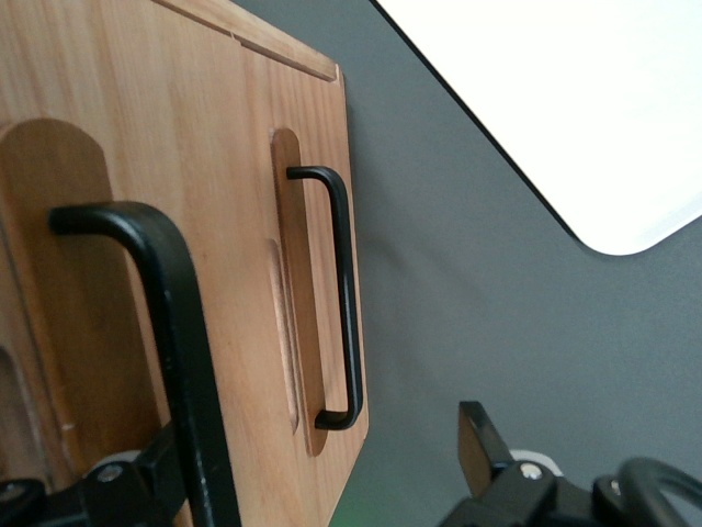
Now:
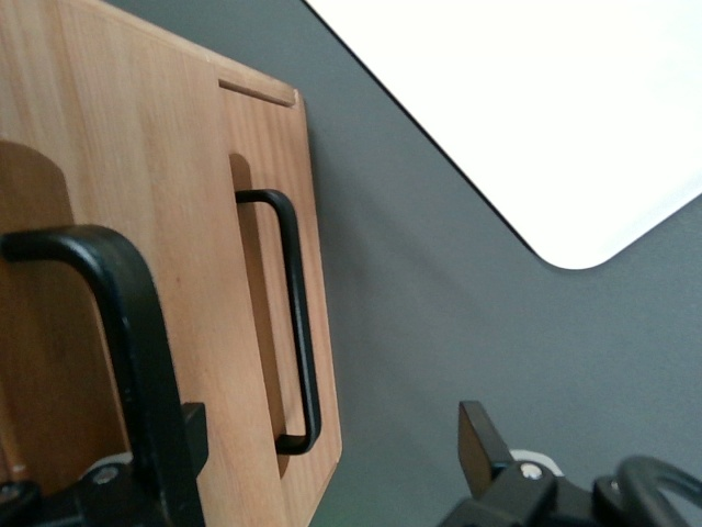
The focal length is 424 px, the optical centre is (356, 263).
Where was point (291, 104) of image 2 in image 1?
[332, 79]
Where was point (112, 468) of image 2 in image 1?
on the gripper
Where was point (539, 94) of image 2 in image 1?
[590, 75]
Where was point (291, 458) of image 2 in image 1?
[329, 433]
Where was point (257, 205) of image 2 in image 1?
[304, 182]
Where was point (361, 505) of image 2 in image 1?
[384, 480]
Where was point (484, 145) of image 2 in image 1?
[529, 127]
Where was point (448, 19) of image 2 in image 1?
out of view
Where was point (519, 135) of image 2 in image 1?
[566, 117]
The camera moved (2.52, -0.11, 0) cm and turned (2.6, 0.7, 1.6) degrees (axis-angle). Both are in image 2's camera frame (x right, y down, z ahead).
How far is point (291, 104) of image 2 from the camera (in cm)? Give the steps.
Match in image 1: (332, 79)
Lens distortion: small
Corrected for the turn = (332, 79) rotated by (-2.6, -0.7, -1.6) degrees = (323, 102)
Parallax in x = 323 − 291 = 32 px
Pixels from centre = 323 − 356 = -33 px
Depth = (focal length × move right − pixels from centre × move ahead) ÷ parallax = (424 × 2.52 − (-33) × 0) ÷ 32 = (1068.48 − 0) ÷ 32 = 1068.48 ÷ 32 = 33.4 cm
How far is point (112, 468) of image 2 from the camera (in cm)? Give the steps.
Match in image 1: it moves with the camera, so can't triangulate
Depth by eye ≈ 9.8 cm
